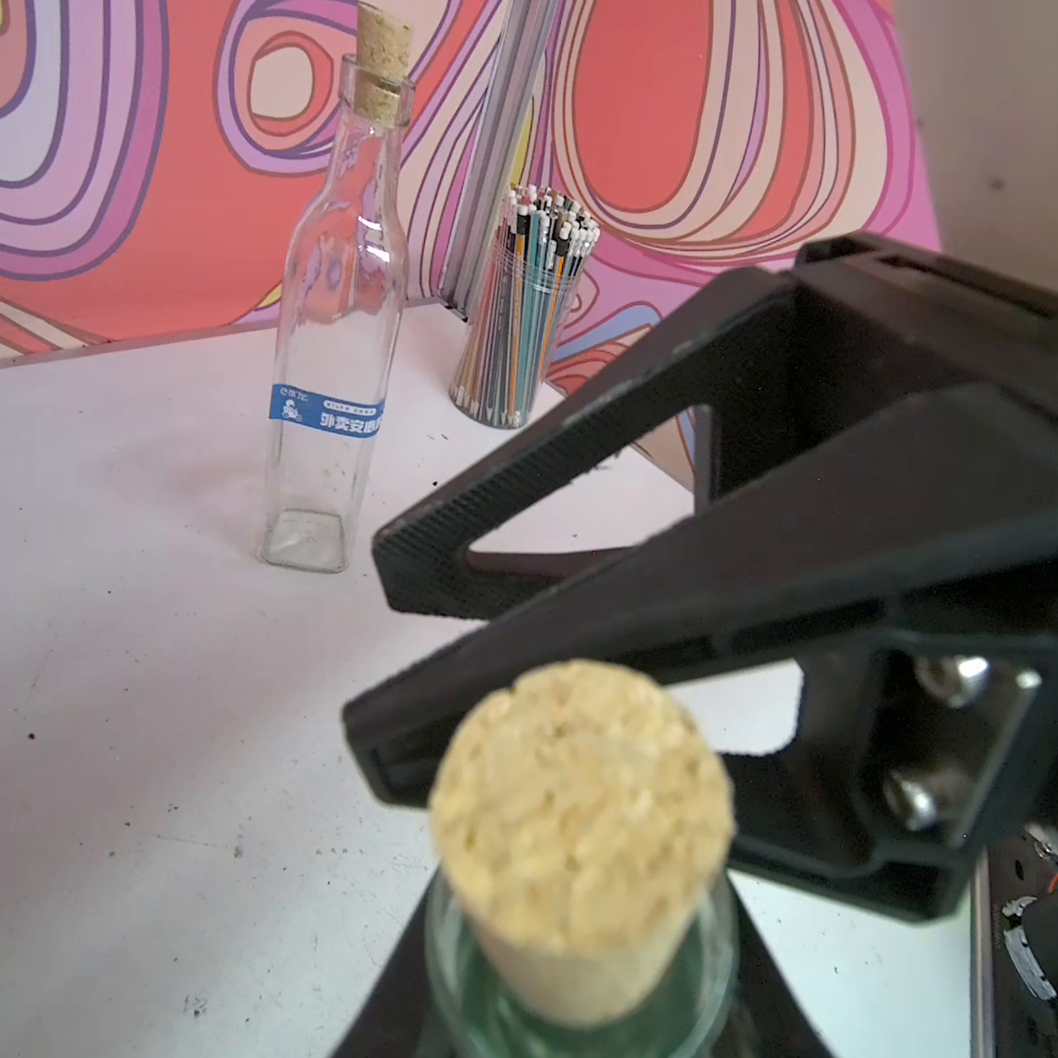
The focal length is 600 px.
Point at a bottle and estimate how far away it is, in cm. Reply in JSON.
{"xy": [342, 289], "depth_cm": 28.1}
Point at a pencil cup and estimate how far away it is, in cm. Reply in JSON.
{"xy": [522, 304], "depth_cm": 51.7}
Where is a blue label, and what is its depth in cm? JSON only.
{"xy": [354, 420], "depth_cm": 31.7}
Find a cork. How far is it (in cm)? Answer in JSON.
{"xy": [384, 35], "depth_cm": 24.0}
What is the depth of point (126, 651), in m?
0.304
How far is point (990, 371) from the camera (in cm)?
7.0
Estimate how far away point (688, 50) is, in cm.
57.9
